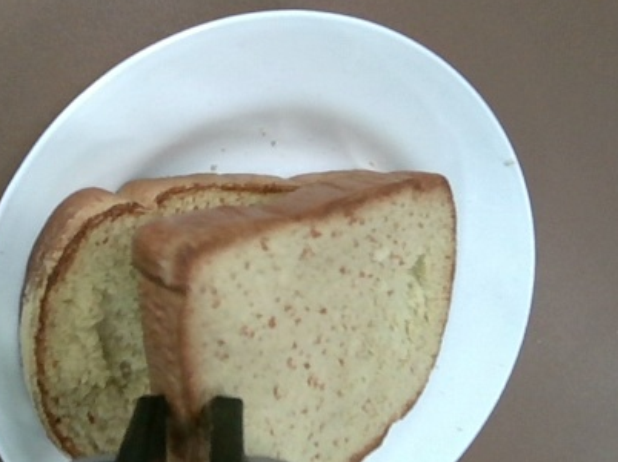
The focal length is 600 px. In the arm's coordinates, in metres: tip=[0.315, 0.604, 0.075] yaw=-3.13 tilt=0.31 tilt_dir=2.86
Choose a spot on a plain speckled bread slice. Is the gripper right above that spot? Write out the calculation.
Plain speckled bread slice: pixel (299, 304)
Going straight down, the gripper lands at: (193, 435)
Error right in the image ≈ 0.035 m
Error up in the image ≈ 0.030 m
Image right, in the arm's axes = (cos(yaw), sin(yaw)) = (cos(-3.13), sin(-3.13)) = (-1.000, -0.012)
Image up, in the arm's axes = (-sin(yaw), cos(yaw)) = (0.012, -1.000)
Move = error right × image right + error up × image up = 0.035 × (-1.000, -0.012) + 0.030 × (0.012, -1.000) = (-0.035, -0.030) m
Goal = tip + move = (0.315, 0.604) + (-0.035, -0.030) = (0.280, 0.574) m
Length of the move = √((-0.035)² + (-0.030)²) = 0.046 m
Lined up (within 0.02 m)? 0.046 ≥ 0.02, so no
